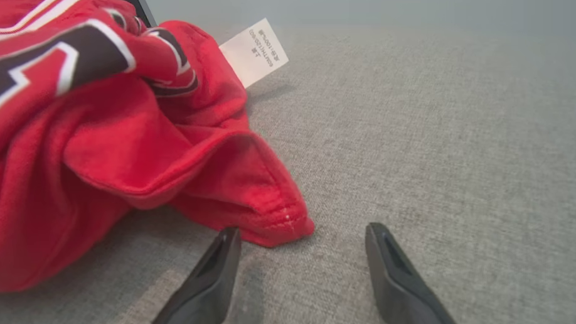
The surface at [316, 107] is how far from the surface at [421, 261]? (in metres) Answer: 0.109
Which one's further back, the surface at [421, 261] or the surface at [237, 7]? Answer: surface at [237, 7]
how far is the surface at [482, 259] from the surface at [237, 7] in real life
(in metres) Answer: 0.705
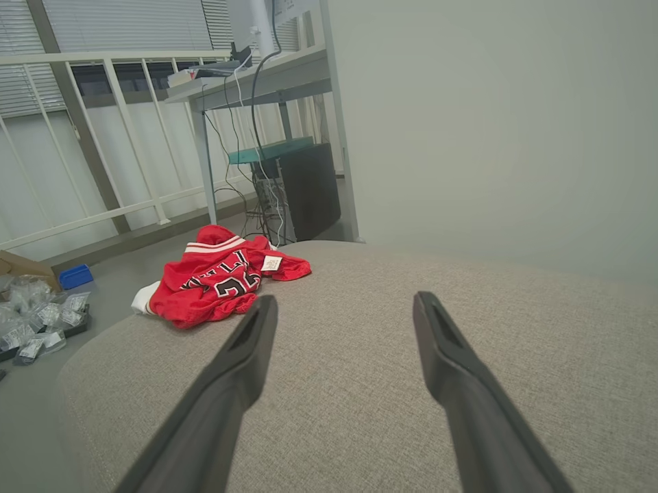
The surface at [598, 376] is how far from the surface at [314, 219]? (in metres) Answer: 1.720
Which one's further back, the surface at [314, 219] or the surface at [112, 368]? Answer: surface at [314, 219]
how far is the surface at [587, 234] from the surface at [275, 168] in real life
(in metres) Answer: 1.323
